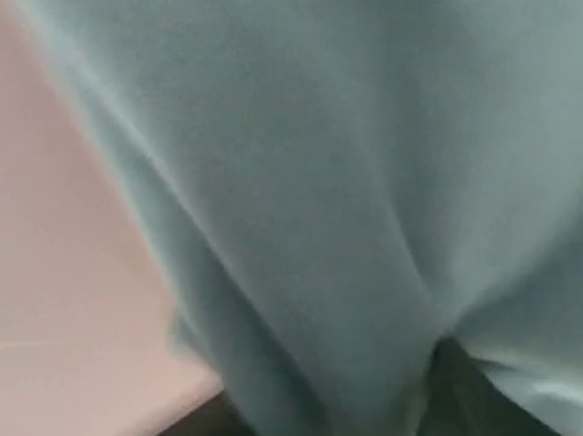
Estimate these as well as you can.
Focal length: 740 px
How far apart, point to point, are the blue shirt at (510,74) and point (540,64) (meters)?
Approximately 0.006 m.
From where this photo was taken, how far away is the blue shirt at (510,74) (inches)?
5.1 in or so.
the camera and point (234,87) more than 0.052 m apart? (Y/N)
Y
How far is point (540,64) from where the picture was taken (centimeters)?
Estimated at 12.8 cm.
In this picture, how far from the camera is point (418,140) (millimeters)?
Roughly 131 mm.
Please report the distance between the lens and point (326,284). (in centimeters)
Depth: 12.4 cm.
